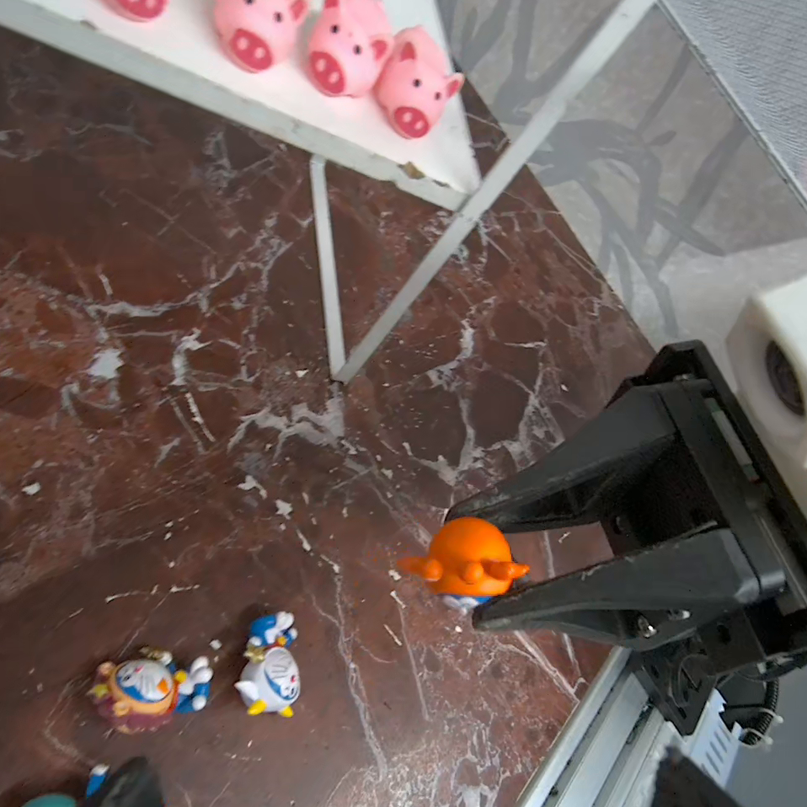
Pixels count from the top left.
How broad is the orange figurine in centimeters?
-> 2.7 centimetres
Which is further into the scene, the orange figurine or the round pink plastic pig seen at x=261, y=8?
A) the round pink plastic pig B) the orange figurine
-> A
